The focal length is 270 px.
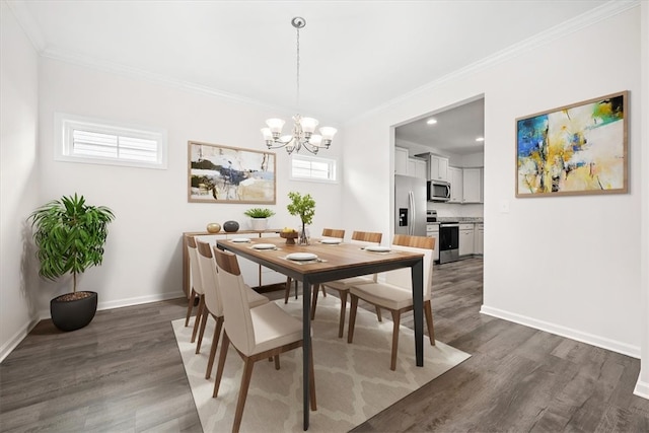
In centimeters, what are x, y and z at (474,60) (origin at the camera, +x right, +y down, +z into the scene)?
(166, -173, 299)

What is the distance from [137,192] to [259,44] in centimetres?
222

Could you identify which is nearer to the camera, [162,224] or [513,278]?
[513,278]

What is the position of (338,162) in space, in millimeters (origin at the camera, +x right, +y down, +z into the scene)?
(261, -1024, 5141)

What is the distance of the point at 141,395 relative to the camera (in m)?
1.61

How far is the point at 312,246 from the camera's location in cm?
245

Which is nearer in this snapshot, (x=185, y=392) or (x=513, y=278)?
(x=185, y=392)

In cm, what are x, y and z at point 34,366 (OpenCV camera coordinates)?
(-205, 106, 191)

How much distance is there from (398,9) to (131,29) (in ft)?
7.98

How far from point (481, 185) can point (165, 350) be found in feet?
23.9

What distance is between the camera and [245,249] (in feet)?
7.16

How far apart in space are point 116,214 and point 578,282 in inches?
187

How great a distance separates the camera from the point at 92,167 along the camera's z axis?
3018mm

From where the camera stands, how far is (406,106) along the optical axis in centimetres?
394

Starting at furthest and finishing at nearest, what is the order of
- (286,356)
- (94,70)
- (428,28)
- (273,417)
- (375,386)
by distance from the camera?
(94,70) → (428,28) → (286,356) → (375,386) → (273,417)

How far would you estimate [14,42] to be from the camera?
88.4 inches

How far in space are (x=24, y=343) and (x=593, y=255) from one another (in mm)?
4826

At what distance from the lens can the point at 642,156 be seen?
1.63 m

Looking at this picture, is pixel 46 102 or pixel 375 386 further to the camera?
pixel 46 102

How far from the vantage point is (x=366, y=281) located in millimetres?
2461

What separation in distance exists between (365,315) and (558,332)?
1.75 meters

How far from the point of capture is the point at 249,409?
1500mm

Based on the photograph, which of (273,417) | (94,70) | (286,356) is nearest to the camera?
(273,417)
